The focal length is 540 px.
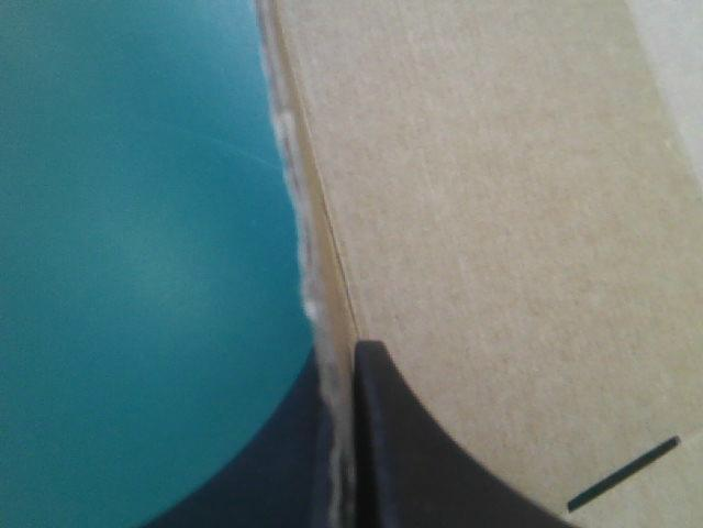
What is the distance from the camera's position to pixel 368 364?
0.336ft

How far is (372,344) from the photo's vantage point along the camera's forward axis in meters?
0.114

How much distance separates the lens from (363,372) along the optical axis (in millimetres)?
100

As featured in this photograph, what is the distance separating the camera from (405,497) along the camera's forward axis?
0.064m

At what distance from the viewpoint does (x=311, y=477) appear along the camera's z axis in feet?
0.225

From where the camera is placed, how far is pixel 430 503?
0.205ft

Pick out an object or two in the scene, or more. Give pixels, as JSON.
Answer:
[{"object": "dark slit", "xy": [623, 474]}]
